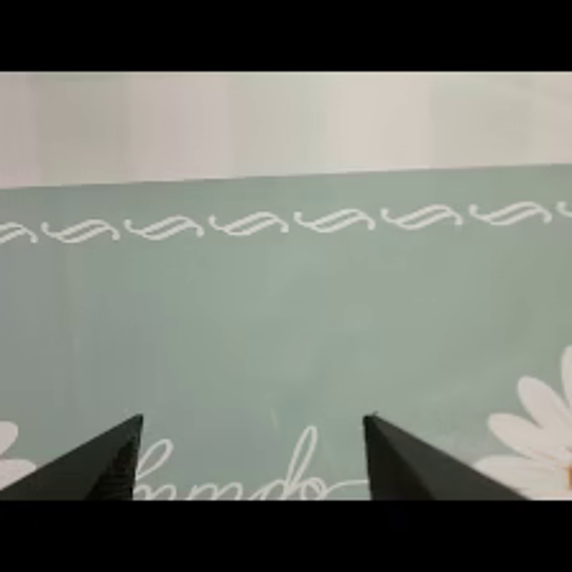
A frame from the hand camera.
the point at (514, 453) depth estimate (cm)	27
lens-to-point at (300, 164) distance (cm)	25
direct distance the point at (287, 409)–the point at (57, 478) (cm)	15
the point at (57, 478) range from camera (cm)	14
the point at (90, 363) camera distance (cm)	27
